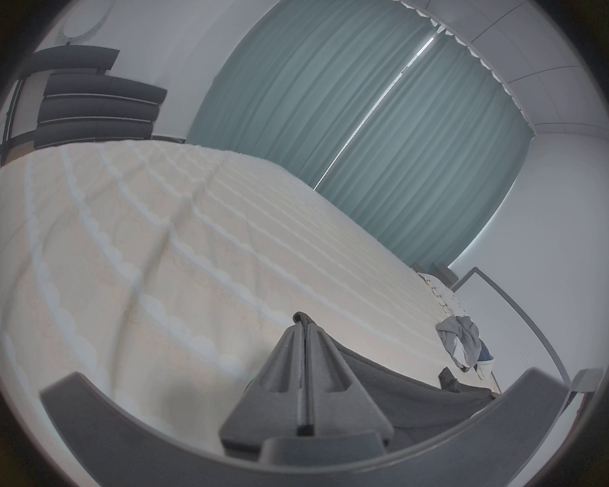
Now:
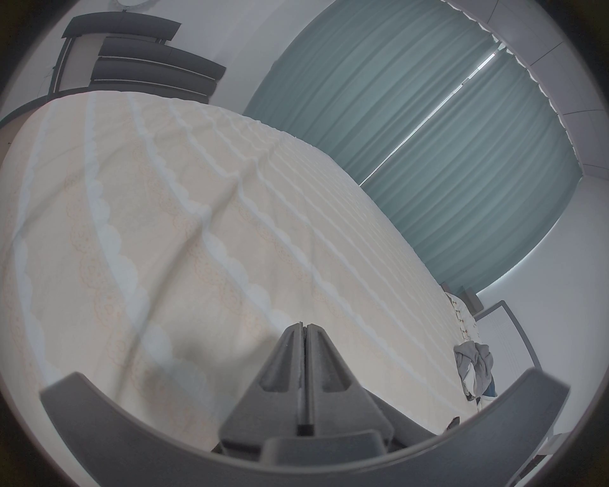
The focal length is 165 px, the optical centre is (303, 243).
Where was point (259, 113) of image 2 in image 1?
[204, 132]
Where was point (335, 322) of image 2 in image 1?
hidden
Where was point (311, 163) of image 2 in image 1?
[257, 179]
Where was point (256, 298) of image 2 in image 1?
[201, 350]
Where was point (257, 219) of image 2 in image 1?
[193, 265]
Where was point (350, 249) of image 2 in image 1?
[302, 265]
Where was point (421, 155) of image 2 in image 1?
[369, 149]
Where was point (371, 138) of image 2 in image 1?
[319, 140]
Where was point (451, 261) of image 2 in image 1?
[417, 242]
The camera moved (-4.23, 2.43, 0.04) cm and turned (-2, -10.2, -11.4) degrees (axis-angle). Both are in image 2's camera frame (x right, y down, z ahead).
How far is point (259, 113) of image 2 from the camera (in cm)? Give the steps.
Match in image 1: (204, 132)
Lens distortion: too large to triangulate
Estimated depth ≈ 153.8 cm
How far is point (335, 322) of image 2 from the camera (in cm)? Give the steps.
Match in image 1: hidden, so can't triangulate
Estimated depth ≈ 16.5 cm
